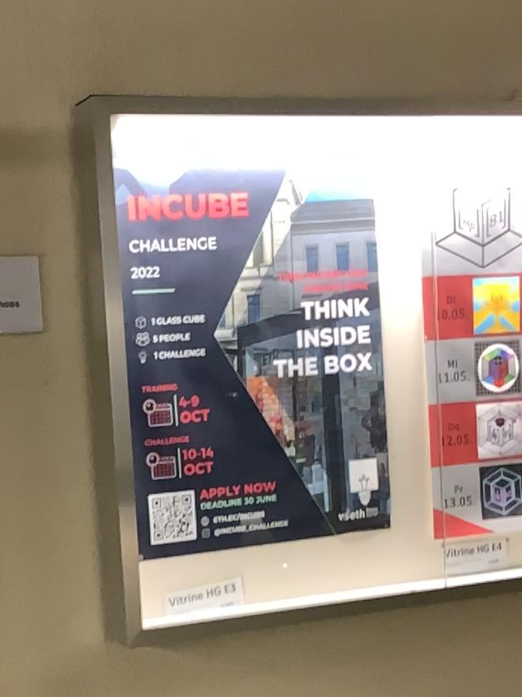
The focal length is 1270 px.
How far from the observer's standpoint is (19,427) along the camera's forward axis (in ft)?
11.3

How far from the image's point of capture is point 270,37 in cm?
380

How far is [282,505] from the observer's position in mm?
3739

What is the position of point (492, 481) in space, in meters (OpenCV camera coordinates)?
(0.72, 0.42, 4.06)

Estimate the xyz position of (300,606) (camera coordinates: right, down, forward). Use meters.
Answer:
(0.12, 0.76, 3.74)

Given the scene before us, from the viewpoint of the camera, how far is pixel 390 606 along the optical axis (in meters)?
3.95

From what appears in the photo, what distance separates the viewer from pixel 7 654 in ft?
11.2

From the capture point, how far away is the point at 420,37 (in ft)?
13.2

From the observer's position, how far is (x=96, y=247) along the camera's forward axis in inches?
138

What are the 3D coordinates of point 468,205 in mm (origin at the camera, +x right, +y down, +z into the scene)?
(631, -433, 4043)

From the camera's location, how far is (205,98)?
12.2 feet

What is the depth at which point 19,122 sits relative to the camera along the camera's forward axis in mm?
3460
